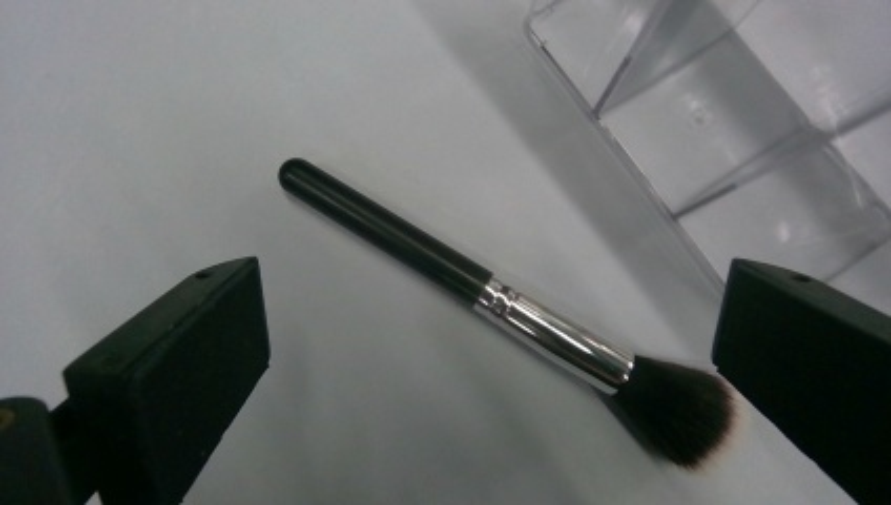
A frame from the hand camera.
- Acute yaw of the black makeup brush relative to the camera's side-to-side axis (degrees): 28°
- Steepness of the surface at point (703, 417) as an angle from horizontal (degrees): 15°
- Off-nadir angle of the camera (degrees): 9°
